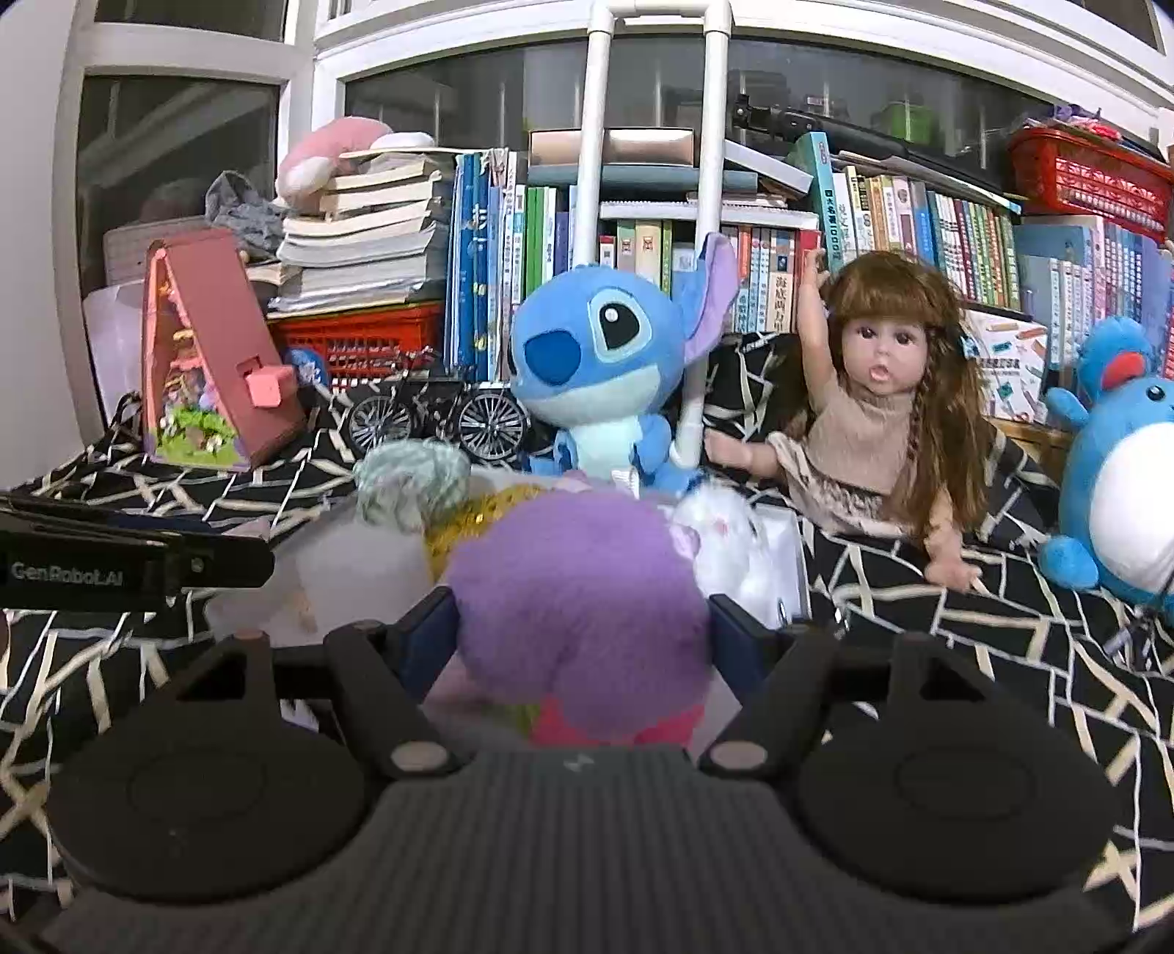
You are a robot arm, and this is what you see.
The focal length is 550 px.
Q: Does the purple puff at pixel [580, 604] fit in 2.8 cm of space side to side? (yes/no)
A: No.
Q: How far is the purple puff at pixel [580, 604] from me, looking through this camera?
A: 0.138 m.
